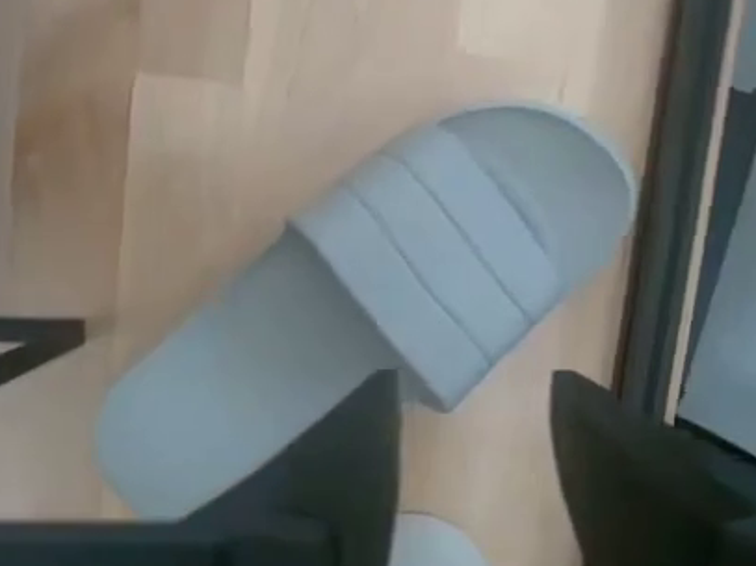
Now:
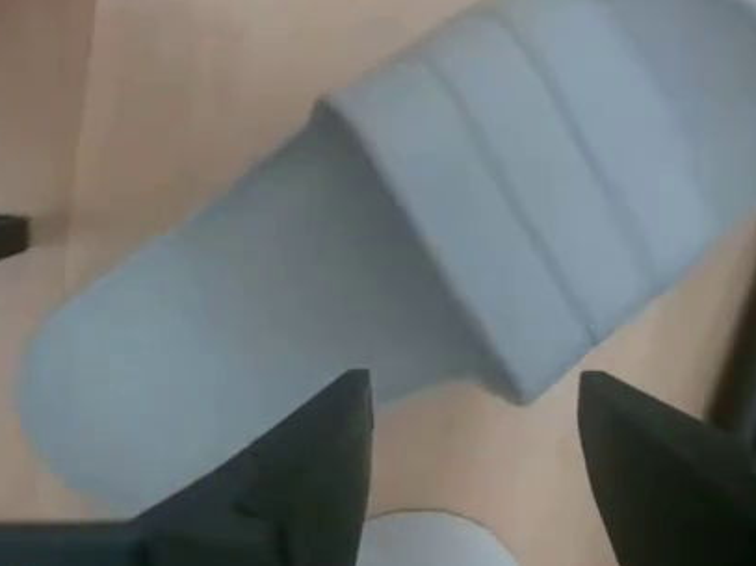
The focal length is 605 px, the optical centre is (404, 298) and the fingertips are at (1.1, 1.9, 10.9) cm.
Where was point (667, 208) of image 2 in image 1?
[527, 268]
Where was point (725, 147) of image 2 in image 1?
[573, 220]
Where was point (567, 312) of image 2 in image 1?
[472, 347]
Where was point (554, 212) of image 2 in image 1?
[448, 281]
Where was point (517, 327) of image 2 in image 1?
[434, 359]
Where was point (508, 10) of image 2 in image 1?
[402, 150]
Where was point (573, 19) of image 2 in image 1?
[445, 152]
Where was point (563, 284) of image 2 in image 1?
[461, 328]
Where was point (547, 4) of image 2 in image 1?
[428, 142]
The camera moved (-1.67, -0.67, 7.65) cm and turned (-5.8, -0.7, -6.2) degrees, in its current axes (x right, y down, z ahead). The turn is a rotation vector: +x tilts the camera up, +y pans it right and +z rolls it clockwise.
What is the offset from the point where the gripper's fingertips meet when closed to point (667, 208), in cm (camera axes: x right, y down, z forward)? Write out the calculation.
Same point in image 1: (527, 268)
Lens distortion: small
Without the rotation = (527, 268) rotated by (5.8, 0.7, 6.2) degrees = (542, 220)
Disparity in x = 542 - 667 = -125 px
Pixels from centre = 542 - 404 = 138 px
Depth = (focal length * move right - pixels from centre * move ahead) / disparity = (605 * (-1.67) - 138 * 7.65) / (-125) = (-1010.35 - 1055.7) / (-125) = -2066.05 / (-125) = 16.5 cm
Right of the camera = (x - centre x) * depth / focal length = (667 - 404) * 16.5 / 605 = 7.2 cm
Down from the camera = (y - centre y) * depth / focal length = (208 - 298) * 16.5 / 605 = -2.5 cm
From the fingertips = (right, down, depth) - fingertips = (7.2, -2.5, 16.5) - (1.1, 1.9, 10.9) = (6.1, -4.4, 5.6) cm
Would closing now pinch that exact spot? no
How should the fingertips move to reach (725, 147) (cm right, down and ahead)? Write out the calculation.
Same point in image 1: (573, 220)
Lens distortion: small
Without the rotation = (573, 220) rotated by (5.8, 0.7, 6.2) degrees = (595, 176)
Disparity in x = 595 - 725 = -130 px
Pixels from centre = 595 - 404 = 191 px
Depth = (focal length * move right - pixels from centre * move ahead) / disparity = (605 * (-1.67) - 191 * 7.65) / (-130) = (-1010.35 - 1461.15) / (-130) = -2471.5 / (-130) = 19.0 cm
Right of the camera = (x - centre x) * depth / focal length = (725 - 404) * 19.0 / 605 = 10.1 cm
Down from the camera = (y - centre y) * depth / focal length = (147 - 298) * 19.0 / 605 = -4.7 cm
From the fingertips = (right, down, depth) - fingertips = (10.1, -4.7, 19.0) - (1.1, 1.9, 10.9) = (9.0, -6.6, 8.1) cm
Would closing now pinch that exact spot? no
